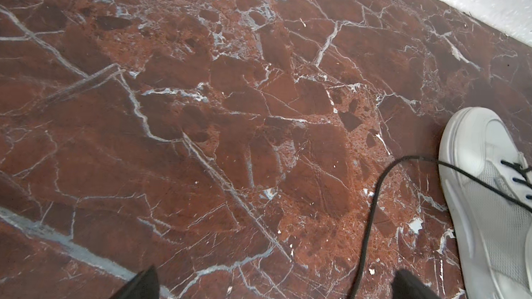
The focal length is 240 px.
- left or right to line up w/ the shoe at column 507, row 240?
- I'm going with right.
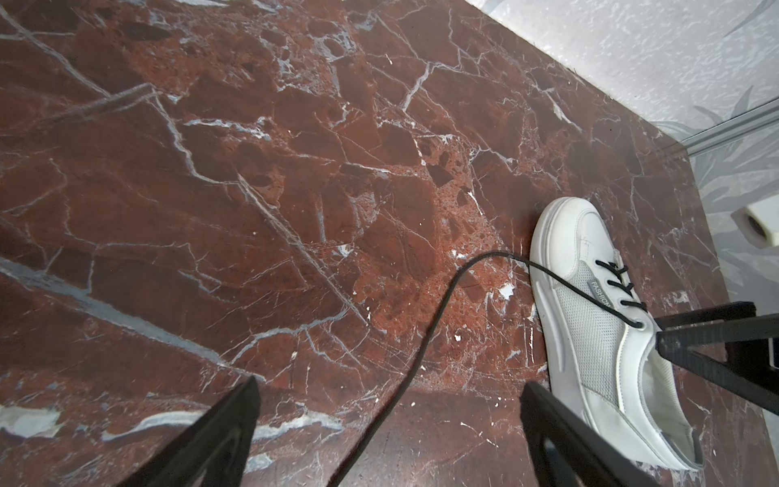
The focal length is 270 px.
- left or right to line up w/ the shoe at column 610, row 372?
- I'm going with right.
